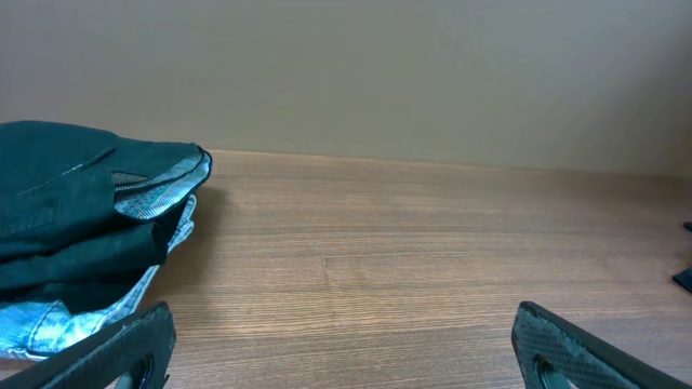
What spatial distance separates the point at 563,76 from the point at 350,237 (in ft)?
1.670

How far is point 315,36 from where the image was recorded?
51.6cm

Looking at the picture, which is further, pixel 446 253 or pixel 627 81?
pixel 627 81

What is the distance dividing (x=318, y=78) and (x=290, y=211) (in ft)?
0.745

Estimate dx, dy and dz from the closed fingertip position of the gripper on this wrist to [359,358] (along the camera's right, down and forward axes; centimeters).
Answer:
(1.1, 9.9, 19.0)

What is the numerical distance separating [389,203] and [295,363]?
0.289 meters

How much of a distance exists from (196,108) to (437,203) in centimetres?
40.1

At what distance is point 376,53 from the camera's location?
21.51 inches

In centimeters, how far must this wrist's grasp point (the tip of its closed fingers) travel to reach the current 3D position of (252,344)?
21.8

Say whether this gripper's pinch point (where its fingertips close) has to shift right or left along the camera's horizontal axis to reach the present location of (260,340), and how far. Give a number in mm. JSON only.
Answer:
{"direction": "left", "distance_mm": 70}

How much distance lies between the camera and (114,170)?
1.108ft

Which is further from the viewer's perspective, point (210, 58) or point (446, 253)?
point (210, 58)

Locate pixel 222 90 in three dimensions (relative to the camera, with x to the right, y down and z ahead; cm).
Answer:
(-19.1, -16.1, 53.6)

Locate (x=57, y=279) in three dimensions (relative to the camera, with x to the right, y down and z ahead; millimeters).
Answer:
(-183, 53, 220)

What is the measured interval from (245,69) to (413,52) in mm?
262

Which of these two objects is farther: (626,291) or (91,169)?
(626,291)

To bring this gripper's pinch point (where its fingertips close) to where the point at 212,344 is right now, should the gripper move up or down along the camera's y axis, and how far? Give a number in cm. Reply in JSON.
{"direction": "down", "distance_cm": 8.4}

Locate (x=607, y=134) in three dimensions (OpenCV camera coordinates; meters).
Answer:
(0.540, -0.126, 0.720)

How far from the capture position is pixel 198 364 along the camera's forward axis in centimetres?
25.9

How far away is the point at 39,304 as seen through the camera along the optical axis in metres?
0.228

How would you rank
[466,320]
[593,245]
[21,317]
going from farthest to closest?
1. [593,245]
2. [466,320]
3. [21,317]

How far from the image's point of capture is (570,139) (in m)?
0.712

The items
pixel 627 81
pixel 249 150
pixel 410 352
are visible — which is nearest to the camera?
pixel 410 352

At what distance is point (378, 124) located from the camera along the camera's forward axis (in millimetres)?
615

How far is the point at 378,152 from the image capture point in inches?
25.49

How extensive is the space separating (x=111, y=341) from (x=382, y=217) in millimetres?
419

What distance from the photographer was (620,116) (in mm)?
700
